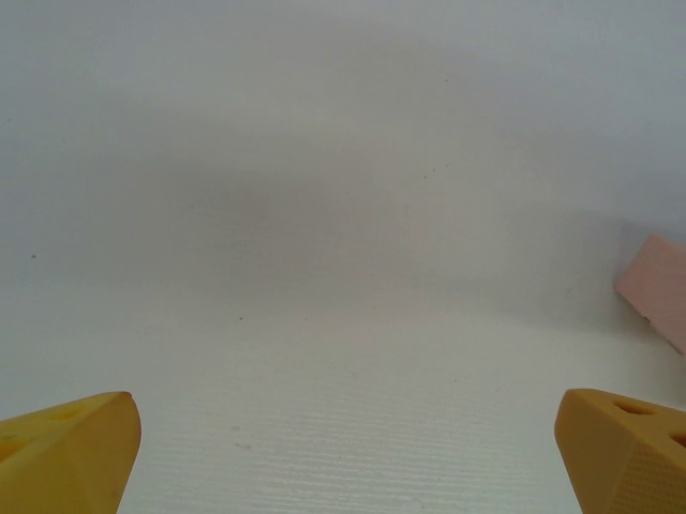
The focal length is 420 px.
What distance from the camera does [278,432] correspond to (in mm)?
209

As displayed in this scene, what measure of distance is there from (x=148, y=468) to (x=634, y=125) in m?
0.388

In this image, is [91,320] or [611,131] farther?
[611,131]

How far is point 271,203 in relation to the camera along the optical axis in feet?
0.792

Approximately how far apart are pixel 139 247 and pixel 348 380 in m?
0.131

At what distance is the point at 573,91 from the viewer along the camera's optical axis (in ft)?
1.021

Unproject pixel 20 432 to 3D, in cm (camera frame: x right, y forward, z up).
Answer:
(-5.5, 7.2, -3.0)

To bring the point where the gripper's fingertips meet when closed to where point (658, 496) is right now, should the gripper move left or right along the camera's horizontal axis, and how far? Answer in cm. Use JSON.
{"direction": "right", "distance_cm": 4.8}

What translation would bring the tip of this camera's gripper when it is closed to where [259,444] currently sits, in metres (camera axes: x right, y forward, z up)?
(-0.041, 0.113, -0.058)

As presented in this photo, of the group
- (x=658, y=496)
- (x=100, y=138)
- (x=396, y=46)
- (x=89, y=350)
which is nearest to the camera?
(x=658, y=496)

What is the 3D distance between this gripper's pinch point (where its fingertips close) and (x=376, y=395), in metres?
0.137

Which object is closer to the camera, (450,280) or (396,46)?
(450,280)

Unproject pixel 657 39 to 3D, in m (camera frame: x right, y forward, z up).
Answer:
(0.263, 0.345, 0.180)

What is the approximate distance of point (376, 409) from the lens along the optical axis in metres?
0.221

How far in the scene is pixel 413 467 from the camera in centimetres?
21.6

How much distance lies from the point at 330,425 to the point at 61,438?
0.528 feet

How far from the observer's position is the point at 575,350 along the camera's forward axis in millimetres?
253

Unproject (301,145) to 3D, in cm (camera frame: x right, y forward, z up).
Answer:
(-2.3, 25.5, 6.8)

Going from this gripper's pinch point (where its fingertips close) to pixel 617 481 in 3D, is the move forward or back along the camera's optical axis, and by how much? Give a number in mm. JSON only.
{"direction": "back", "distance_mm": 19}

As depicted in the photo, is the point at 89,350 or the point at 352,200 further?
the point at 352,200

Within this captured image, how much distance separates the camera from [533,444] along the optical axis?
0.232m

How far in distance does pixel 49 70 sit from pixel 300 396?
0.228 metres

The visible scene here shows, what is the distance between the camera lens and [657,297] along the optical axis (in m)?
0.244

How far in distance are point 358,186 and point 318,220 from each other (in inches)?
1.31

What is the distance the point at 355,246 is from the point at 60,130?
0.175 m

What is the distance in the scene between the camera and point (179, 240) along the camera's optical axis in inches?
8.88

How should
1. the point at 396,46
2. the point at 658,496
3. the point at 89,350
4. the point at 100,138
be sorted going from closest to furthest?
the point at 658,496, the point at 89,350, the point at 100,138, the point at 396,46
